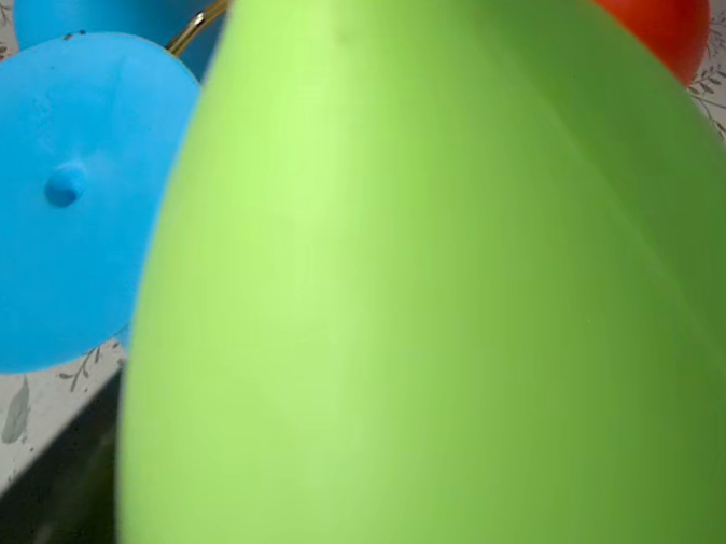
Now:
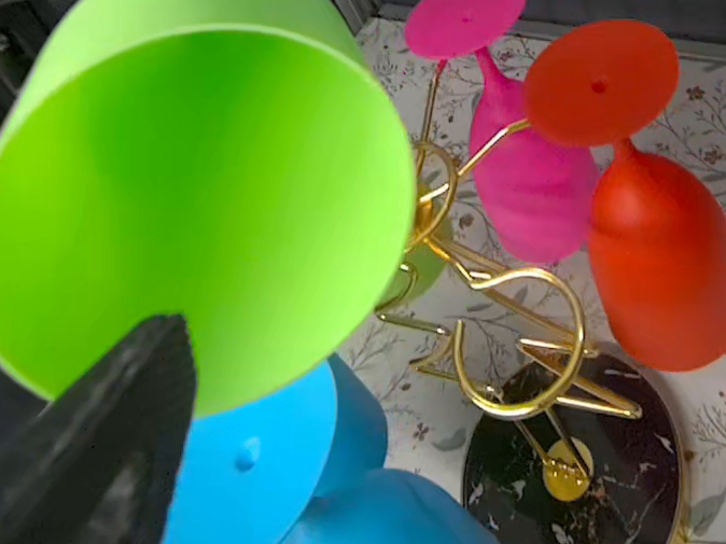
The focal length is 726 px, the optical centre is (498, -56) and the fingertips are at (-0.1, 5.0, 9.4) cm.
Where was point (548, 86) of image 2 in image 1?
out of view
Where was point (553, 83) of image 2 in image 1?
out of view
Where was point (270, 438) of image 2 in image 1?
[112, 170]
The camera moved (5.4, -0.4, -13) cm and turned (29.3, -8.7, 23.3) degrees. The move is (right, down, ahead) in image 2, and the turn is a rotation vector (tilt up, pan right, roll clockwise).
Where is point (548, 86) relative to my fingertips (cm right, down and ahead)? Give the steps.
Same point in image 1: out of view, so can't triangulate
Depth by eye ~ 34.9 cm
Right of the camera ~ 2.4 cm
Down from the camera ~ 6.4 cm
Offset = (right, down, depth) - fingertips = (2.4, 6.4, 34.9) - (-0.1, 5.0, 9.4) = (2.5, 1.4, 25.5) cm
Between the fingers? no
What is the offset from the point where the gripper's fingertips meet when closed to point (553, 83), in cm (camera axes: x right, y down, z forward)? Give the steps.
Same point in image 1: out of view, so can't triangulate
Depth by eye ~ 35.0 cm
Right of the camera ~ 2.6 cm
Down from the camera ~ 6.3 cm
Offset = (right, down, depth) - fingertips = (2.6, 6.3, 35.0) - (-0.1, 5.0, 9.4) = (2.7, 1.3, 25.6) cm
Between the fingers? no
